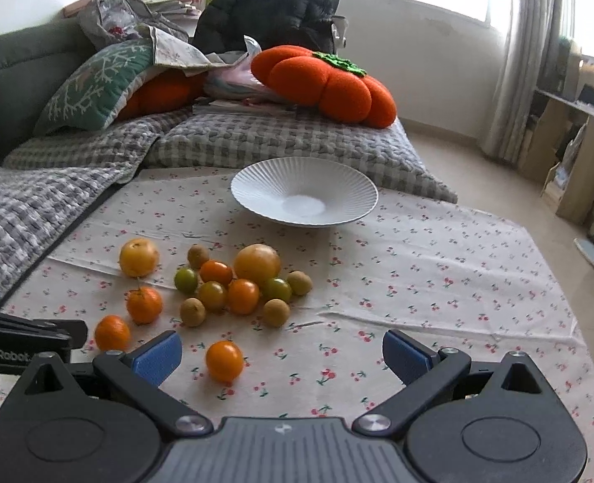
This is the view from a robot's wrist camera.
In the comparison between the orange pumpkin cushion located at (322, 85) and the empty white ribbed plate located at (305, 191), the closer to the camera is the empty white ribbed plate.
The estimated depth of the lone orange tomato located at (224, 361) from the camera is 0.238 m.
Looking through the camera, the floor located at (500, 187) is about 1.654 m away.
